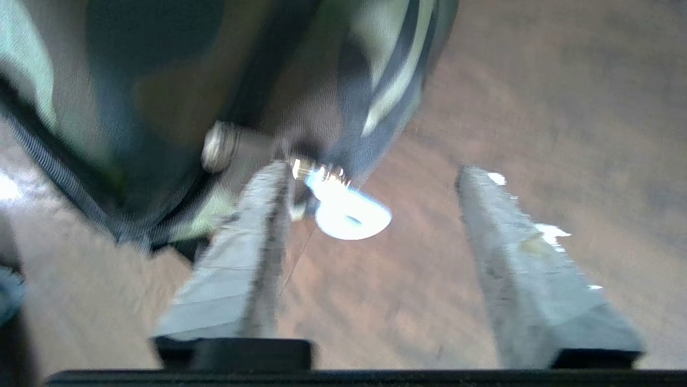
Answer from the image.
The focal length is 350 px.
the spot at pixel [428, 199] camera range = 0.258 metres
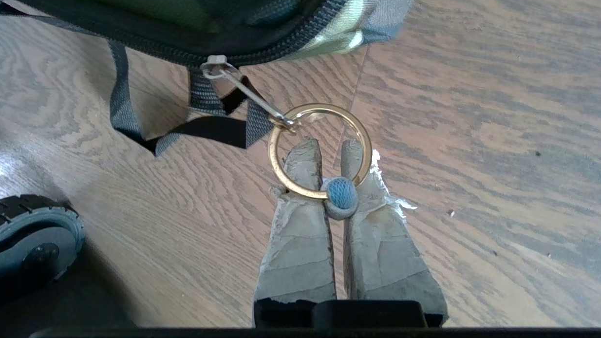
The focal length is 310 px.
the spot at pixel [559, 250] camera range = 0.226 metres
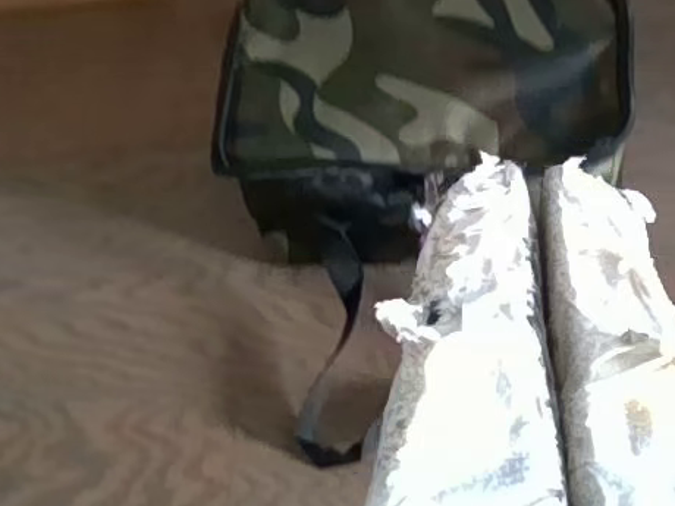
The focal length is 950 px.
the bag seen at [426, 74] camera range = 0.707 metres
